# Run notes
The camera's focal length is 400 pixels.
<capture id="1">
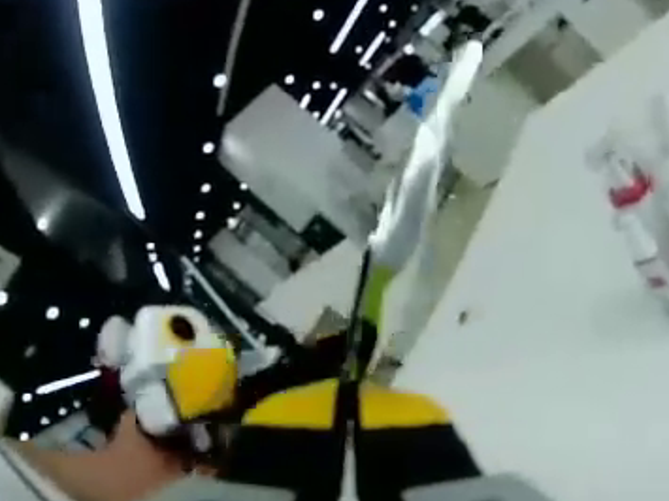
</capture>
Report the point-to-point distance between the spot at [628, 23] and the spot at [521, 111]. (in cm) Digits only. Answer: 109
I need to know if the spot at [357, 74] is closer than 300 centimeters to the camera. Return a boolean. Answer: False
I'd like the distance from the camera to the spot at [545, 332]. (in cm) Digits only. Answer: 42
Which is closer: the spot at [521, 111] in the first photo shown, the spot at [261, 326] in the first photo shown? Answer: spot at [261, 326] in the first photo shown
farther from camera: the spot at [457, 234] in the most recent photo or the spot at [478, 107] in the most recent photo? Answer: spot at [457, 234] in the most recent photo
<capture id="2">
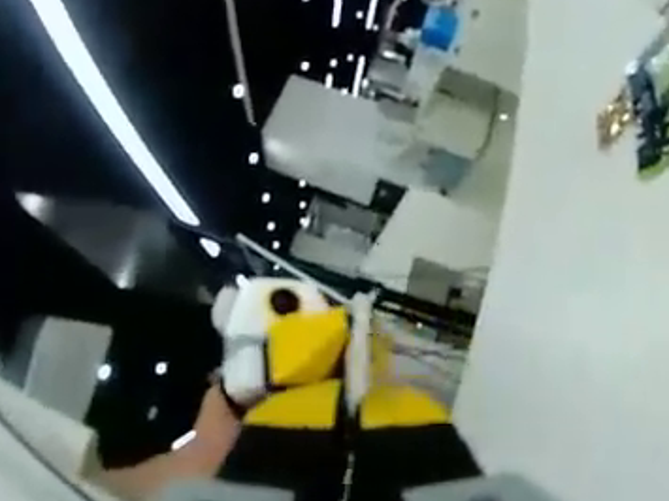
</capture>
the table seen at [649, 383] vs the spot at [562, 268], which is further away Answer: spot at [562, 268]
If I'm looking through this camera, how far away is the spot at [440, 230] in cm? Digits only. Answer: 213
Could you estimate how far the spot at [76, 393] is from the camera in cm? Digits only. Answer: 256
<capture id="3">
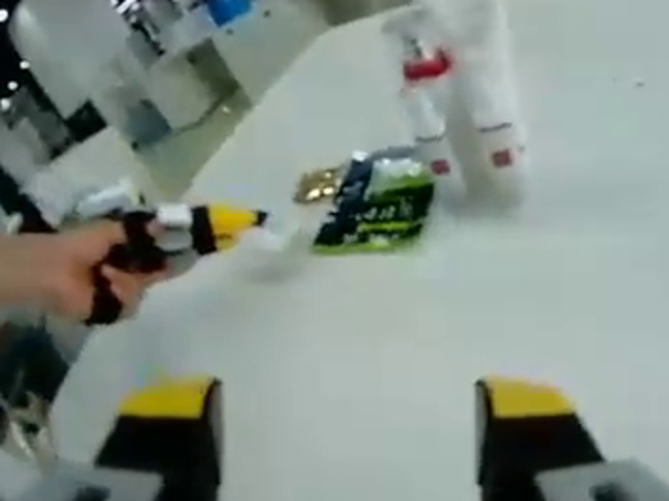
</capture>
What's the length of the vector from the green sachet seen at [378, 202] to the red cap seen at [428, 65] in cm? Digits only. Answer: 15
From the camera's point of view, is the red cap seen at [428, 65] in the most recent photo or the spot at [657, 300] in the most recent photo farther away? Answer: red cap seen at [428, 65] in the most recent photo
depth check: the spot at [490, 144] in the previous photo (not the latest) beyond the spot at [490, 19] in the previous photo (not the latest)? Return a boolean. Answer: True
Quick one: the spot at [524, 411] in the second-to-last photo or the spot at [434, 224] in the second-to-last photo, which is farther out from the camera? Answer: spot at [434, 224] in the second-to-last photo
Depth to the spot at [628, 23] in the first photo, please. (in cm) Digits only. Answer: 139
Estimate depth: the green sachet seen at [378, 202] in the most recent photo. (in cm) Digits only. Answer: 39
